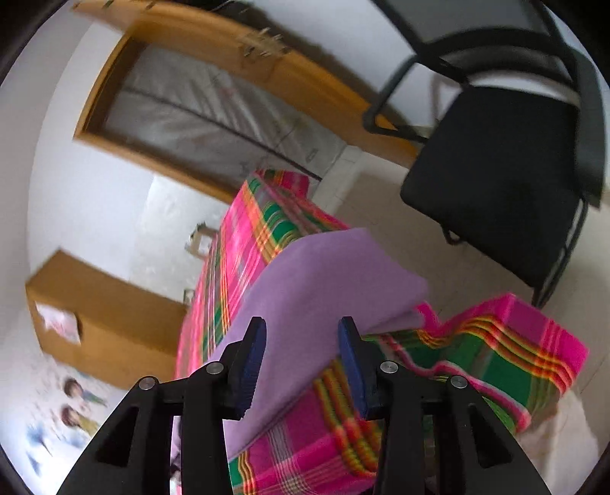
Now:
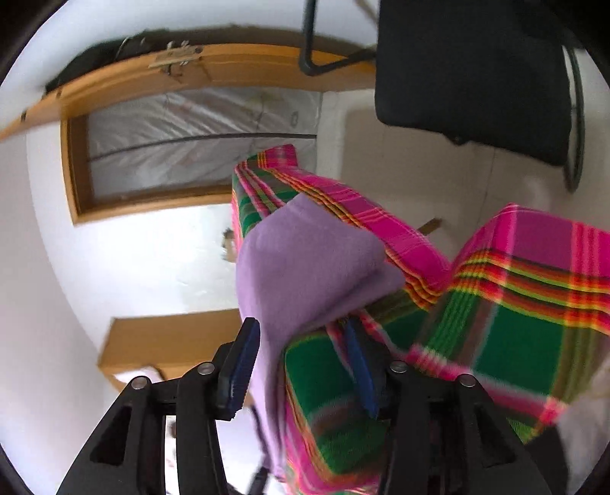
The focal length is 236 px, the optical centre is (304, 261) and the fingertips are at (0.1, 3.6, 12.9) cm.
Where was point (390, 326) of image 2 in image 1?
[410, 350]
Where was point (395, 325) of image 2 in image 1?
[414, 350]
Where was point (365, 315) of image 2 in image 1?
[389, 337]
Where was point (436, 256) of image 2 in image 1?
[435, 315]
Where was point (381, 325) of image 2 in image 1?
[404, 348]
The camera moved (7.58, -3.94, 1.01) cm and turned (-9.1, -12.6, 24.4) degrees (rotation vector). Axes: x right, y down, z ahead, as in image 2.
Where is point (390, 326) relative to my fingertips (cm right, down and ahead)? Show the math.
Match in image 1: (410, 350)
Lens distortion: too large to triangulate
Estimated depth: about 12.8 cm
Right of the camera: about 5.1 cm
Down from the camera: about 3.8 cm
From the fingertips = (right, down, depth) - fingertips = (5.1, 3.8, 12.8) - (0.1, 3.6, 12.9) = (5.0, 0.2, -0.1) cm
Would the fingertips close on that exact spot? maybe
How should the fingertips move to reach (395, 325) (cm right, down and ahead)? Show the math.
Match in image 1: (414, 350)
Lens distortion: too large to triangulate
Estimated depth: about 12.8 cm
Right of the camera: about 5.4 cm
Down from the camera: about 3.8 cm
From the fingertips = (right, down, depth) - fingertips = (5.4, 3.8, 12.8) - (0.1, 3.6, 12.9) = (5.3, 0.2, -0.1) cm
Would the fingertips close on that exact spot? no
